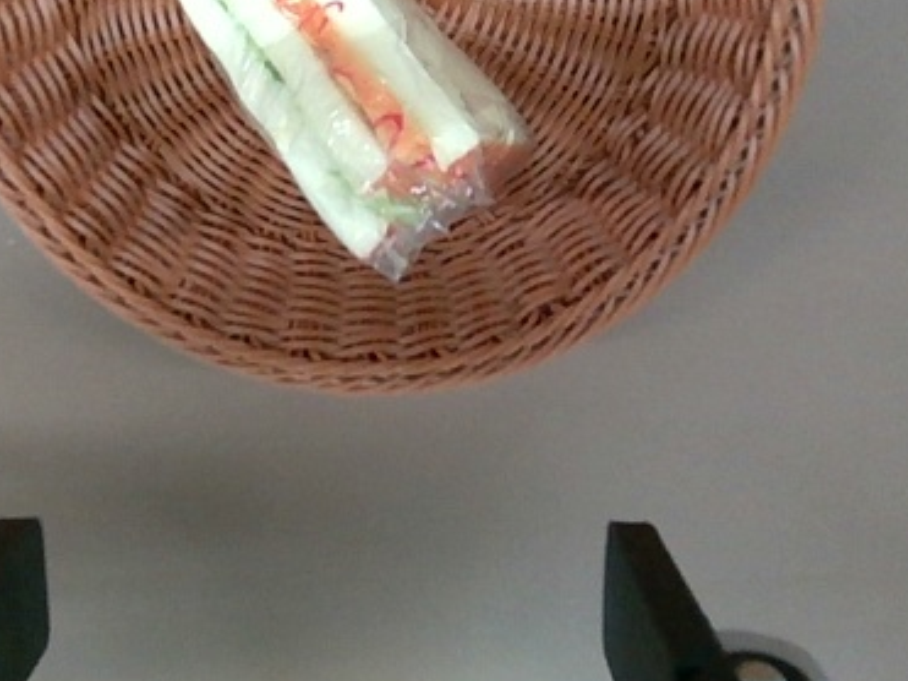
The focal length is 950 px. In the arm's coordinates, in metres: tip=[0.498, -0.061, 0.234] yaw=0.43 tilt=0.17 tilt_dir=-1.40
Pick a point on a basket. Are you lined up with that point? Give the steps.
Basket: pixel (666, 241)
Spot straight below the gripper: (393, 174)
Gap right in the picture ≈ 0.096 m
Gap up in the picture ≈ -0.008 m
Picture right, in the arm's axes = (cos(yaw), sin(yaw)) = (cos(0.43), sin(0.43)) = (0.909, 0.417)
Picture up, in the arm's axes = (-sin(yaw), cos(yaw)) = (-0.417, 0.909)
Move = gap right × picture right + gap up × picture up = 0.096 × (0.909, 0.417) + (-0.008) × (-0.417, 0.909) = (0.091, 0.033) m
Goal = tip + move = (0.498, -0.061) + (0.091, 0.033) = (0.589, -0.028) m
Distance to move = √(0.091² + 0.033²) = 0.097 m
Lined up (within 0.02 m)? 0.097 ≥ 0.02, so no
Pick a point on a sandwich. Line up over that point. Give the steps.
Sandwich: pixel (324, 84)
Spot straight below the gripper: (393, 174)
Gap right in the picture ≈ -0.014 m
Gap up in the picture ≈ 0.056 m
Picture right, in the arm's axes = (cos(yaw), sin(yaw)) = (cos(0.43), sin(0.43)) = (0.909, 0.417)
Picture up, in the arm's axes = (-sin(yaw), cos(yaw)) = (-0.417, 0.909)
Move = gap right × picture right + gap up × picture up = -0.014 × (0.909, 0.417) + 0.056 × (-0.417, 0.909) = (-0.036, 0.045) m
Goal = tip + move = (0.498, -0.061) + (-0.036, 0.045) = (0.462, -0.016) m
Distance to move = √((-0.036)² + 0.045²) = 0.058 m
Lined up already (within 0.02 m)? 0.058 ≥ 0.02, so no
